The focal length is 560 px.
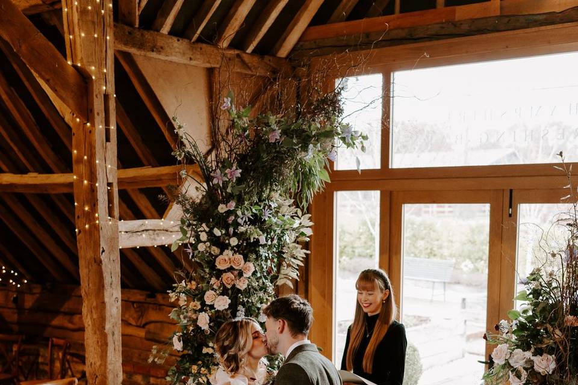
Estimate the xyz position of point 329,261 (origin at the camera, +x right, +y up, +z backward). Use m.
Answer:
(0.38, -0.65, -5.24)

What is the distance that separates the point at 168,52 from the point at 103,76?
85 cm

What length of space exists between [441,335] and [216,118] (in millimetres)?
2675

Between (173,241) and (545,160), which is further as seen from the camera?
(173,241)

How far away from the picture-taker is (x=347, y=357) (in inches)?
136

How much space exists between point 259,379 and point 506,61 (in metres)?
3.18

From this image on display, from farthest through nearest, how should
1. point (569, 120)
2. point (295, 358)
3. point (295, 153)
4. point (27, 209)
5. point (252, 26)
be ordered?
1. point (27, 209)
2. point (252, 26)
3. point (569, 120)
4. point (295, 153)
5. point (295, 358)

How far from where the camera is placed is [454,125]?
470cm

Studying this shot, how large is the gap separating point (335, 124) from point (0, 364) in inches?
244

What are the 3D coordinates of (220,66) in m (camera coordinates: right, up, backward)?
(-0.60, 1.09, -4.85)

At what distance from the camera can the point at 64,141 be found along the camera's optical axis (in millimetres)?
5406

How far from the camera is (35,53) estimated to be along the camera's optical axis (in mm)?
3574

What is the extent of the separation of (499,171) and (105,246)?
3043 mm

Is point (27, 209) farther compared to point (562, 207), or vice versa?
point (27, 209)

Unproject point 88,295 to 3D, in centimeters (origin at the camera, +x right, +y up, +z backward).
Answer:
(-138, -71, -384)

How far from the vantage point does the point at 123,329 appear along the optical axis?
7.05 m

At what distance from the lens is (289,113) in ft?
11.9

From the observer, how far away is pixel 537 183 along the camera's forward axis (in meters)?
4.29

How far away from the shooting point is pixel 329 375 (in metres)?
2.28

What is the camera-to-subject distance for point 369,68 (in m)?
4.96

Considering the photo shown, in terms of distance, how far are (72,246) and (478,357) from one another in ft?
15.1

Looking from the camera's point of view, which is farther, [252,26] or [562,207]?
[252,26]

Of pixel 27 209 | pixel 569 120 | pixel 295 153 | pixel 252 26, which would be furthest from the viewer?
pixel 27 209
